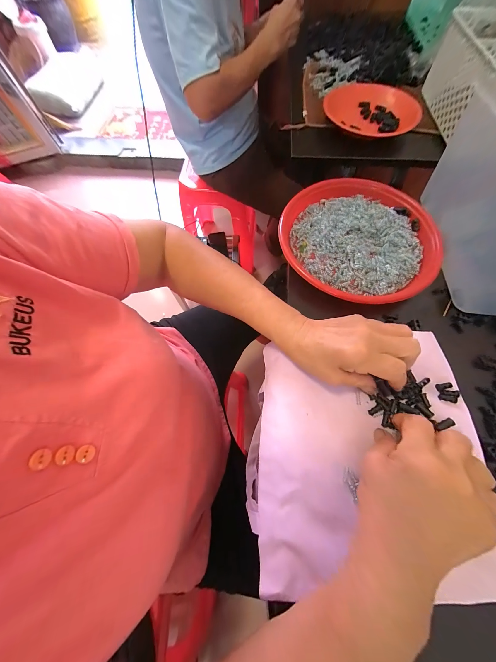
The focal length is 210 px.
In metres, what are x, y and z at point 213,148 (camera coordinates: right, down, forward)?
(-0.111, -0.595, 0.702)

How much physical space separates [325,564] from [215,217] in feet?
5.663

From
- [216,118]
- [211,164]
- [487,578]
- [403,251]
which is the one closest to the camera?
[487,578]

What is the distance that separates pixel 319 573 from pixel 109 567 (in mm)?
175

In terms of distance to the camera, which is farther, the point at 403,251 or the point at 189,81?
the point at 189,81

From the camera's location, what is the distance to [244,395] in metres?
0.894

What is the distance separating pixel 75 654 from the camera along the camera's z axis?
12.6 cm

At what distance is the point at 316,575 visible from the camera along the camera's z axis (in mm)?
195

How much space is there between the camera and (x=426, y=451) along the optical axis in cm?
16.8

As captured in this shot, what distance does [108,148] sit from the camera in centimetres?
175.1

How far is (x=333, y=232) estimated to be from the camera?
1.126 feet

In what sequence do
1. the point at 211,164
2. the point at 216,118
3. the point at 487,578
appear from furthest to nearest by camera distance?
1. the point at 211,164
2. the point at 216,118
3. the point at 487,578

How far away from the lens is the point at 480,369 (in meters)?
0.274

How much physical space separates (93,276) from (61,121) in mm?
2581

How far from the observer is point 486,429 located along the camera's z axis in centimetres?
24.6

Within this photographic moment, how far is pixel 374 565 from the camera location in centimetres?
15.1

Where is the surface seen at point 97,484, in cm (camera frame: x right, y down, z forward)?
(-11.3, 11.5, 16.1)

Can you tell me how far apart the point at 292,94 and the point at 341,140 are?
464mm

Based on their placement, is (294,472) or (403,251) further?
(403,251)

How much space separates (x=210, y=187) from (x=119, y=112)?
191.6 cm

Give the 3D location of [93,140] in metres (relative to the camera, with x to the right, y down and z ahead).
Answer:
(-1.232, -1.519, 1.717)

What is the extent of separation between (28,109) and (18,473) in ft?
7.355

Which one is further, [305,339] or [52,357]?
[305,339]
